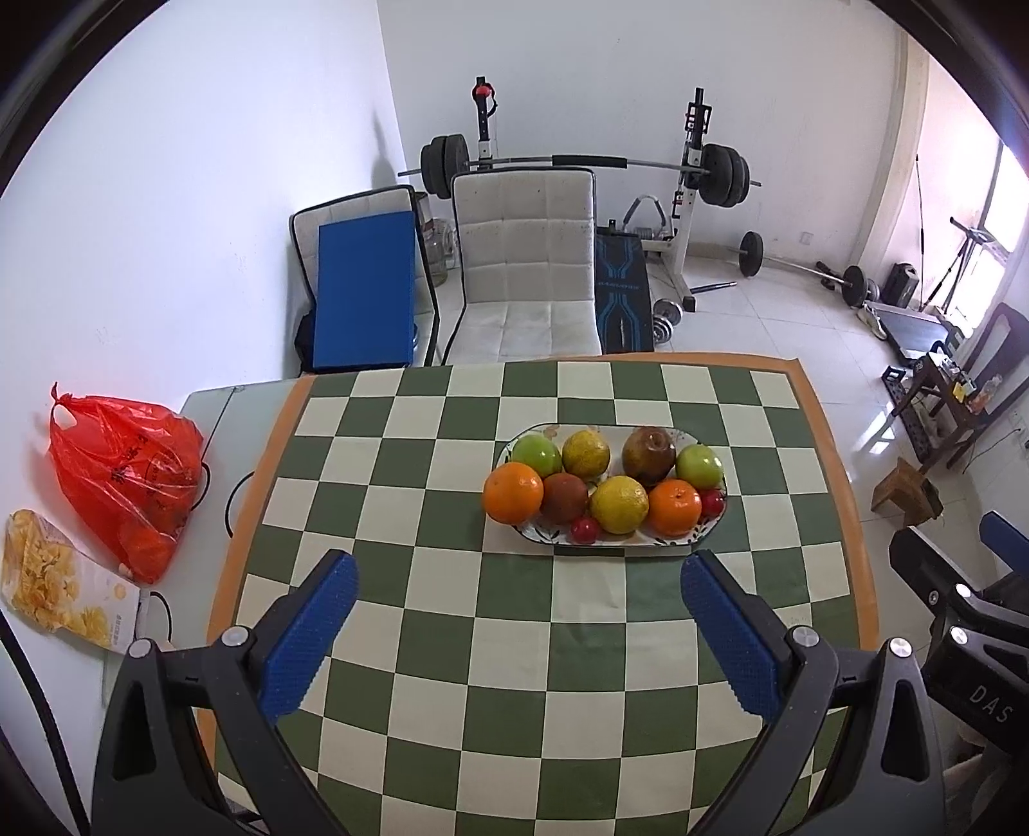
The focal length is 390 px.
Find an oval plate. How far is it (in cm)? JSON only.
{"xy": [537, 529], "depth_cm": 41.5}
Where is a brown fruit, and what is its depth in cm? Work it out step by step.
Position in the image: (648, 454)
Edges: (628, 438), (669, 471)
Apparent size = sqrt((669 - 628)^2 + (471 - 438)^2) = 53 px
True size: about 5.8 cm
Distance = focal length * true size / apparent size = 390 * 5.8 / 53 = 42.7 cm
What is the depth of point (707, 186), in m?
1.394
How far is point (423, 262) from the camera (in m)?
1.054
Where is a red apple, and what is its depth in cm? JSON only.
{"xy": [712, 500], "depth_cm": 39.0}
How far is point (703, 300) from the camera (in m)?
1.802
